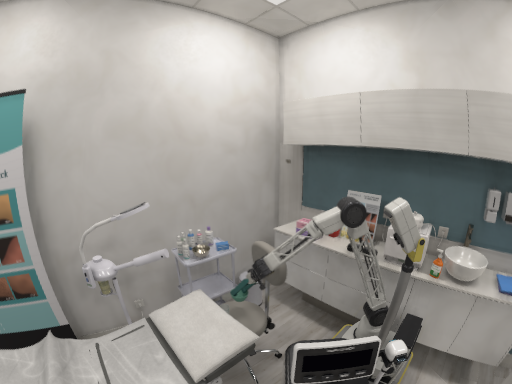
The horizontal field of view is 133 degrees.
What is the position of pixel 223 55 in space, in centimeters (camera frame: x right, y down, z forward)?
(-31.2, -130.9, 182.6)

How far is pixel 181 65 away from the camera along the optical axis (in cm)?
159.4

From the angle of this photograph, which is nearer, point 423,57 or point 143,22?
point 423,57

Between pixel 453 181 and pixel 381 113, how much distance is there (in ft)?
2.491

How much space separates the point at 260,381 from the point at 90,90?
250.3 centimetres

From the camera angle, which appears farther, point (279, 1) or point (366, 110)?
point (279, 1)

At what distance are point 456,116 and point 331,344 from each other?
4.515ft

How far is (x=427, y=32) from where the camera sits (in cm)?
104.1

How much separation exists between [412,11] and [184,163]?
239.7cm

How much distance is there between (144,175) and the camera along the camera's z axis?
5.160 ft

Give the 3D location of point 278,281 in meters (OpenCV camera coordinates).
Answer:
(0.135, 0.539, 1.252)

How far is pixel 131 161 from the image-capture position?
148.7 cm

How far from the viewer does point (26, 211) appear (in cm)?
86.7

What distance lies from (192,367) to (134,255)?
1163 millimetres

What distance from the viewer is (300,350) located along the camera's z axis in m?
0.555

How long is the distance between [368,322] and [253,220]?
1.576 metres

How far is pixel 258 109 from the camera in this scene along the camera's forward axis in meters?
2.206

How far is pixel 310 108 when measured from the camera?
1719 mm

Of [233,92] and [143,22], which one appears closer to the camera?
[143,22]

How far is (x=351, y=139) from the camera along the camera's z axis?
148.7cm

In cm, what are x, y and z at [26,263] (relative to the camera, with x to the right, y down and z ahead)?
(-156.6, 48.8, 86.1)

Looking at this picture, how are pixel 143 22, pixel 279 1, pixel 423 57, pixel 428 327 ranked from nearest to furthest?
pixel 428 327
pixel 423 57
pixel 143 22
pixel 279 1

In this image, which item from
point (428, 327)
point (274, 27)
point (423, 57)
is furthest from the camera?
point (274, 27)
